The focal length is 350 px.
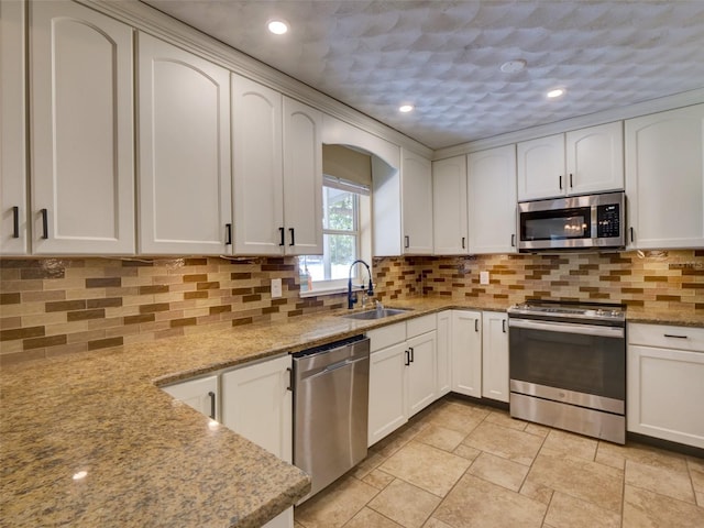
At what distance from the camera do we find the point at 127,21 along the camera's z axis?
148 centimetres

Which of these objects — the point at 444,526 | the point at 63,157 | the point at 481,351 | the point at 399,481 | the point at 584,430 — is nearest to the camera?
the point at 63,157

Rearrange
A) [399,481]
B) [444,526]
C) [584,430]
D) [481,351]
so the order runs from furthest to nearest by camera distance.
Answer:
[481,351] → [584,430] → [399,481] → [444,526]

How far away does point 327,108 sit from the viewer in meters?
2.43

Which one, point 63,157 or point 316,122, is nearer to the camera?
point 63,157

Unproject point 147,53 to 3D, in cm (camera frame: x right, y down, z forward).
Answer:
(-89, -92, 155)

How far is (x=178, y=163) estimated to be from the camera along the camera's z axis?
1.65m

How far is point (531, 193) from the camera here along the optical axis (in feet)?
9.96

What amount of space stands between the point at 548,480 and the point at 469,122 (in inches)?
101

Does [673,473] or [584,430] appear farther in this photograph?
[584,430]

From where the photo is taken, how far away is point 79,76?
1358 mm

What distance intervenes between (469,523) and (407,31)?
2440 millimetres

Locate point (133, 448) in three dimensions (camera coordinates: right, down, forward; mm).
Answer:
(-489, 413, 792)

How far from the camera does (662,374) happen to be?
2.34m

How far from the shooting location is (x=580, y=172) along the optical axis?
2.82 metres

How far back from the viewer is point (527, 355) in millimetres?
2807

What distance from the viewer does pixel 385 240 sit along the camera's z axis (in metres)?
3.24

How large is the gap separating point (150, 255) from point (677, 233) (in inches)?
131

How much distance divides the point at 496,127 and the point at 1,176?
3.12 meters

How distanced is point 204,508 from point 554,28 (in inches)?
89.6

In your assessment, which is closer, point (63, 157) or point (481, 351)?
point (63, 157)

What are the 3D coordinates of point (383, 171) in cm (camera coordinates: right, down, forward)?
(29, -85, 325)

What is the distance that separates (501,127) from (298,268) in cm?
207
